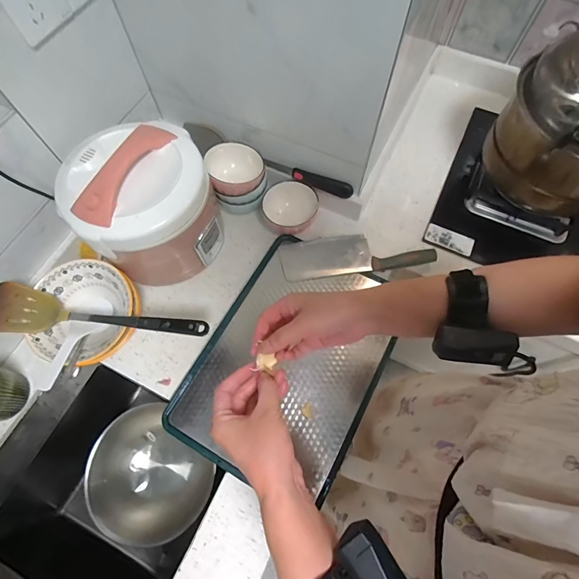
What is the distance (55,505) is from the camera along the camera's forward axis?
73.0 cm

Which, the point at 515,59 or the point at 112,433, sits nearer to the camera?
the point at 112,433

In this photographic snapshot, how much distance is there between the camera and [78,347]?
57.9 centimetres

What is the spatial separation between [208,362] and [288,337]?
290 mm

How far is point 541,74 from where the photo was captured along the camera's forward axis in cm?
57.5

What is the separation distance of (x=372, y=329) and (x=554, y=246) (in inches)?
23.97

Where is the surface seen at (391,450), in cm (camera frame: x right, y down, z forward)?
(12.9, 20.4, 44.2)

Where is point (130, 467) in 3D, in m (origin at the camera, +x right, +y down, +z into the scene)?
(-0.321, 0.358, 0.704)

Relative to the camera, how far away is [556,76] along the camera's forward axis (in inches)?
21.79

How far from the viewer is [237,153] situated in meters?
0.693

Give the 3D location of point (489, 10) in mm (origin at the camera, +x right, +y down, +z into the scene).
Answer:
(450, -627, 786)

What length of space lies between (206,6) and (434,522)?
705 millimetres

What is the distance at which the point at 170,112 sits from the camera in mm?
747

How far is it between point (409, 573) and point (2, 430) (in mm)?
664

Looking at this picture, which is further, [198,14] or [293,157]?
[293,157]

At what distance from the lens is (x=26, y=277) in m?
0.613

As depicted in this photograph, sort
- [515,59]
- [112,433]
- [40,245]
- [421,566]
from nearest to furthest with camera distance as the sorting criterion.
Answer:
[421,566] → [40,245] → [112,433] → [515,59]

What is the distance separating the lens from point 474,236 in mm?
793

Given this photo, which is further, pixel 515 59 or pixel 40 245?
pixel 515 59

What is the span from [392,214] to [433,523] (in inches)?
23.09

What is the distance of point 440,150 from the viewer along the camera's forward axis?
2.723 ft

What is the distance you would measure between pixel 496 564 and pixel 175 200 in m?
0.513

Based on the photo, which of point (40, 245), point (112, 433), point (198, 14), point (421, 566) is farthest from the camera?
point (112, 433)
